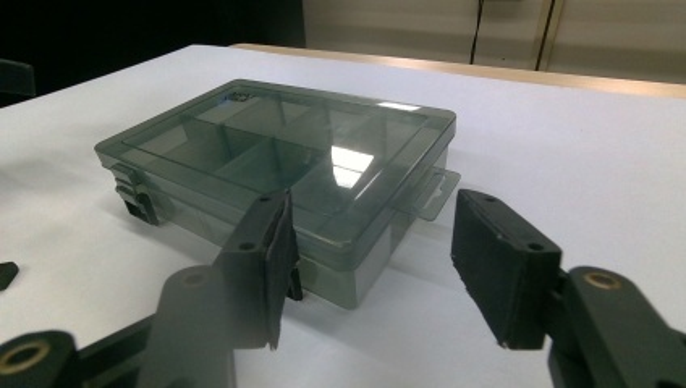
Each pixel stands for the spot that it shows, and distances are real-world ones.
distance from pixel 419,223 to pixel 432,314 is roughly 6.3 cm
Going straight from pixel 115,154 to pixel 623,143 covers 35.5 cm.
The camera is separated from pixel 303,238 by 14.8 cm.
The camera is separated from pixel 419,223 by 21.2 cm.
